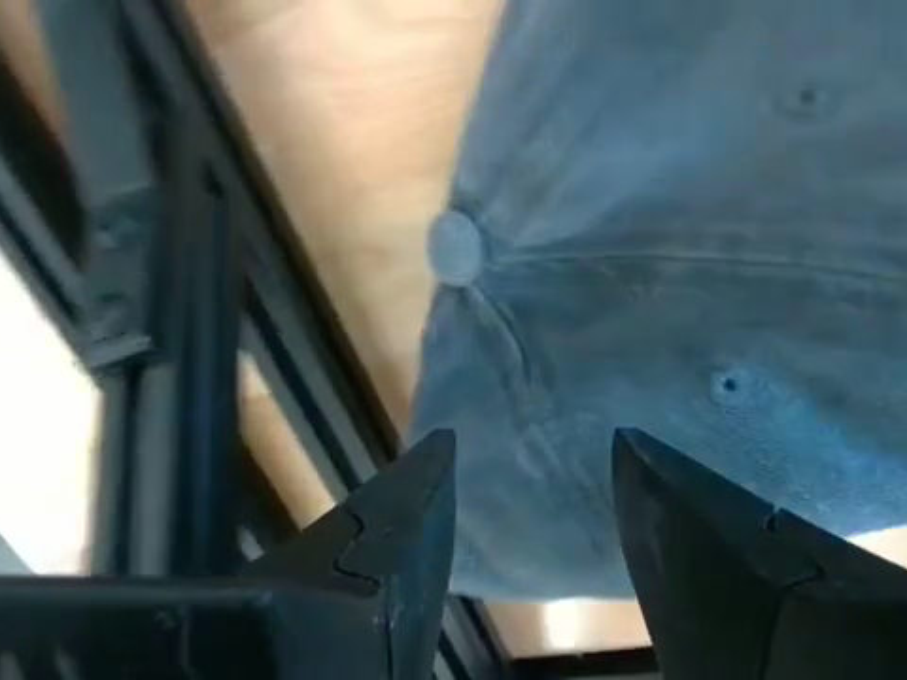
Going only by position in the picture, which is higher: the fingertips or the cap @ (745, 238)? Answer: The cap @ (745, 238) is higher in the picture.
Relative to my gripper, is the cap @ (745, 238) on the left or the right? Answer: I'm going with right.
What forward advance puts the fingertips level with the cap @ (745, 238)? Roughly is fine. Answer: 2 cm in the pointing direction.
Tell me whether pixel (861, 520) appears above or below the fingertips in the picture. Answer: Pixel (861, 520) appears below the fingertips in the picture.
